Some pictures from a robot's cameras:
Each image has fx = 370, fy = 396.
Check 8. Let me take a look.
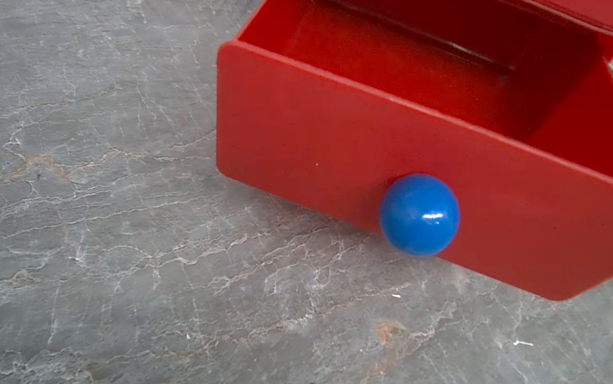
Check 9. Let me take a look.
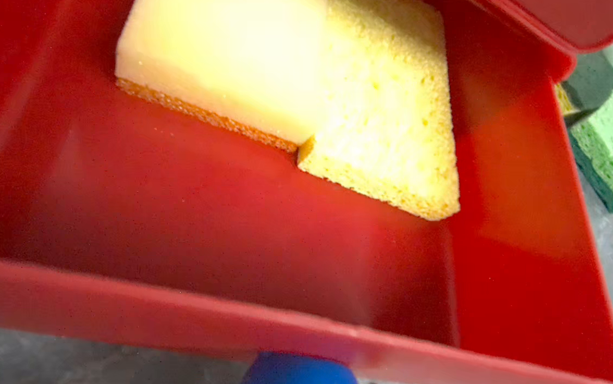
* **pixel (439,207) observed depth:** 15.9 cm
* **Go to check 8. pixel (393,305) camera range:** 24.6 cm
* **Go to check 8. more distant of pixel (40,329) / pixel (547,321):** pixel (547,321)
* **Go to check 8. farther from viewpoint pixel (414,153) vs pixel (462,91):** pixel (462,91)
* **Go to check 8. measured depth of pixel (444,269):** 27.5 cm
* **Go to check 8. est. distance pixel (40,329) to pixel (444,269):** 25.7 cm
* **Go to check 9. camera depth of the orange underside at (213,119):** 12.9 cm
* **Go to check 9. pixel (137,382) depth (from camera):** 10.2 cm
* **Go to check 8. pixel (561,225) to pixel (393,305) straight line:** 12.6 cm
